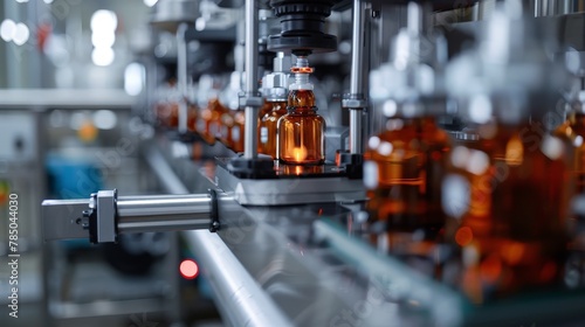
What length does the metal bracket at (105, 215) have? (in mm) Use a full sentence. The overall length of the metal bracket at (105, 215) works out to 40 mm.
Depth to the metal bracket at (105, 215), please. (in mm) Use a full sentence. The camera sees the metal bracket at (105, 215) at a depth of 735 mm.
Estimate the distance from the camera to the silver piston rod at (126, 214). (in mm) Use a full sentence. The photo places the silver piston rod at (126, 214) at a depth of 746 mm.
